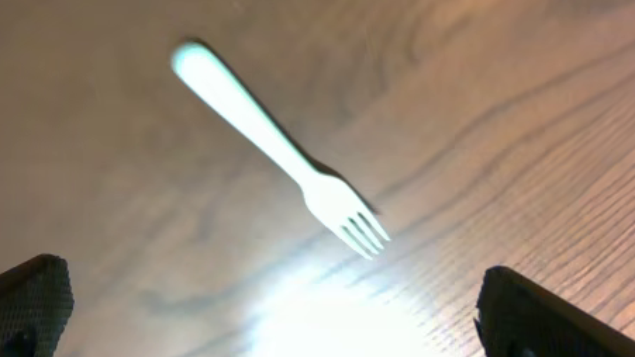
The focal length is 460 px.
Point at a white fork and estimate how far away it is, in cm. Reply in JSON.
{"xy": [335, 204], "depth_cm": 27.4}
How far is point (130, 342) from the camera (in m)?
0.278
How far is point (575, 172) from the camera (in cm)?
27.8
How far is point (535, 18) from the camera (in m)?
0.269
